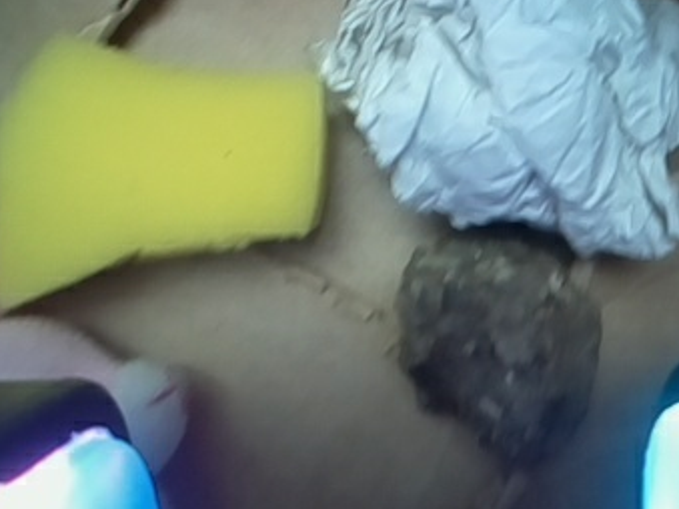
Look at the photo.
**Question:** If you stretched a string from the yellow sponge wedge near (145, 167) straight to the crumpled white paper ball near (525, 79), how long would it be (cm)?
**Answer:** 5.9

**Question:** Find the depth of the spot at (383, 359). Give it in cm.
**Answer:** 12.9

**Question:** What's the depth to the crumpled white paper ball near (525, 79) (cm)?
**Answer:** 8.3

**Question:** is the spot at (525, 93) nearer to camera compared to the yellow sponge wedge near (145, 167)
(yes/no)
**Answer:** Yes

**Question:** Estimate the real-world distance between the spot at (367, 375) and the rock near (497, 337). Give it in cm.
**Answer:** 3.8

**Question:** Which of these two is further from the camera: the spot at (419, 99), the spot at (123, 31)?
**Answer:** spot at (123, 31)

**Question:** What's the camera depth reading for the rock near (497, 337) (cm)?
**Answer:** 9.8

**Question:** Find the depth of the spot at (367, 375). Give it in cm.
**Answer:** 13.0

